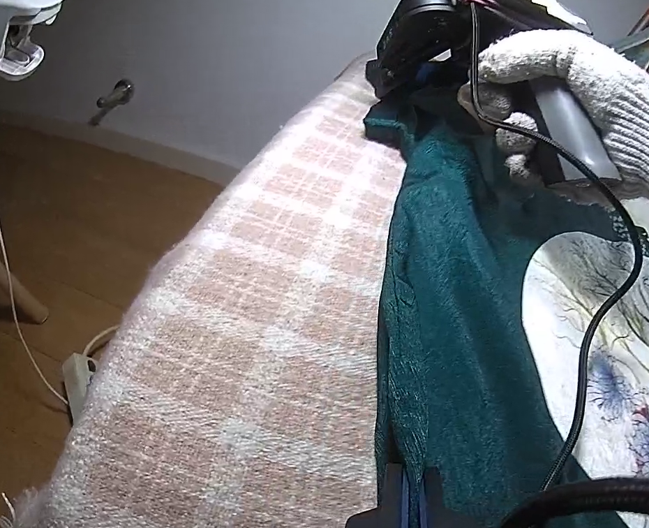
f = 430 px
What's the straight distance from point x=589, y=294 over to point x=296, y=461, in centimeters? That's roughly 20.0 centimeters.
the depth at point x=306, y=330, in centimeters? Point x=306, y=330 sits about 16.2 centimeters away.
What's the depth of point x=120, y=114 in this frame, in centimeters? It's 75.9 centimeters away.
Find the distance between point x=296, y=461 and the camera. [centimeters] Looks like 12.4 centimeters.
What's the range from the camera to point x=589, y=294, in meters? Its depth is about 0.221 meters.
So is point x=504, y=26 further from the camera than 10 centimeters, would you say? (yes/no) Yes
